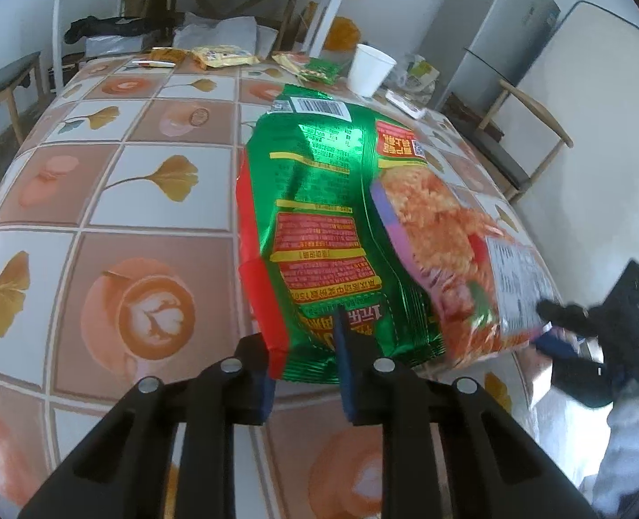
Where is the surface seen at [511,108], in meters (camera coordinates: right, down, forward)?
(1.289, -0.972, 1.264)

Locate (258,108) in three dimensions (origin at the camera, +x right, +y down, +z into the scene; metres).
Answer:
(-0.067, -0.167, 0.264)

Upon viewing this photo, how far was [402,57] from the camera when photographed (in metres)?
1.70

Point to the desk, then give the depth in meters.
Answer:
[99, 214], 0.127 meters

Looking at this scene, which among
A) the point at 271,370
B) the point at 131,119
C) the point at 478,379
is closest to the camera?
the point at 271,370

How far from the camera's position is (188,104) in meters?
0.23

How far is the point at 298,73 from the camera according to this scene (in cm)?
36.1

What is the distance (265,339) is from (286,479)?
0.223ft

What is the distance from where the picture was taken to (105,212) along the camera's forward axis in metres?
0.13

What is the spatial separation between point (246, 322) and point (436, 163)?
33.2cm

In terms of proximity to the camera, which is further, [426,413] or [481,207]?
[481,207]

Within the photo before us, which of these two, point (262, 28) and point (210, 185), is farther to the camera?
point (262, 28)

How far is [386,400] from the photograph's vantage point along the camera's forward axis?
66 mm

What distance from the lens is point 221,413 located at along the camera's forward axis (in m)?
0.06

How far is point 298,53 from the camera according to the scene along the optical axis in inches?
15.27

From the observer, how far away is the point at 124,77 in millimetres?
235

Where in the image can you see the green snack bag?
(321, 214)

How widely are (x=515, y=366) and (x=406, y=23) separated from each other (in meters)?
2.36

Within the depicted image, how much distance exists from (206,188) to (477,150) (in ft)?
3.27
